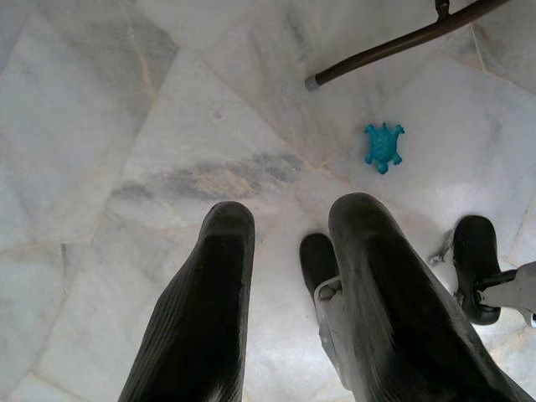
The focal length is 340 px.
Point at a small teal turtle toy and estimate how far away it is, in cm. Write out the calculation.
Pixel: (383, 138)
Edges: (384, 123), (384, 173)
Size in the image = 173 - 123 = 50 px
True size ~ 8.9 cm
Depth = focal length * true size / size in the image = 340 * 8.9 / 50 = 60.5 cm
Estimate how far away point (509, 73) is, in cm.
59.5
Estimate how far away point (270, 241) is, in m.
0.626
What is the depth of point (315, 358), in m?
0.620
